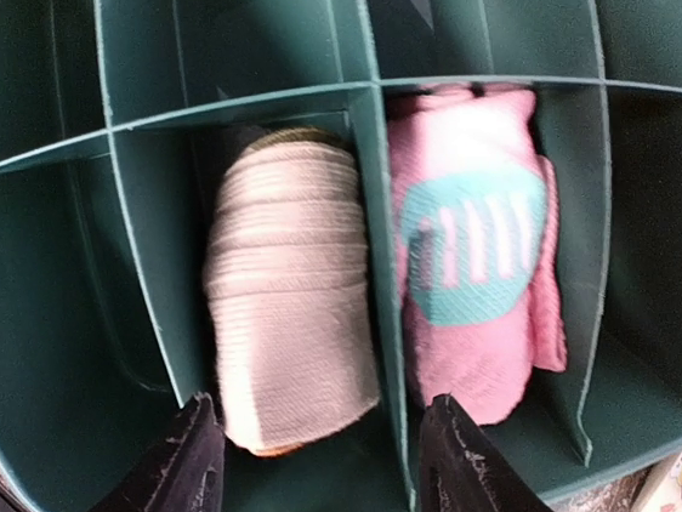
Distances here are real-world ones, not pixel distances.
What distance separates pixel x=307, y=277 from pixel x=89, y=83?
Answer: 12.0 cm
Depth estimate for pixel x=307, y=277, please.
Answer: 10.9 cm
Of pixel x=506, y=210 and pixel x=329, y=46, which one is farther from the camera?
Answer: Pixel x=329, y=46
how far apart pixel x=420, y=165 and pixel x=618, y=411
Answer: 11.7 cm
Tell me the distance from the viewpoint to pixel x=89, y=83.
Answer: 13.4 cm
